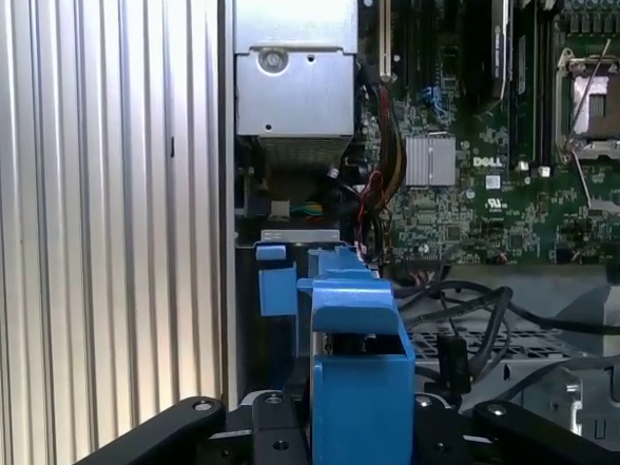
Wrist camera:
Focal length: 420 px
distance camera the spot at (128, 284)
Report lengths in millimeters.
It's roughly 380 mm from the lens.
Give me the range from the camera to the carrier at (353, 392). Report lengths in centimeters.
Roughly 9.4 cm from the viewpoint.
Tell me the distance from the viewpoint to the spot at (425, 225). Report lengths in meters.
Depth: 0.372 m.
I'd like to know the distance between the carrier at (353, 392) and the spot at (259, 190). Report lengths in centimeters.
I'd say 19.0 cm.
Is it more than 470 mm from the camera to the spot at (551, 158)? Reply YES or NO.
NO
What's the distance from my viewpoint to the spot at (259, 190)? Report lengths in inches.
Maybe 10.5 in.
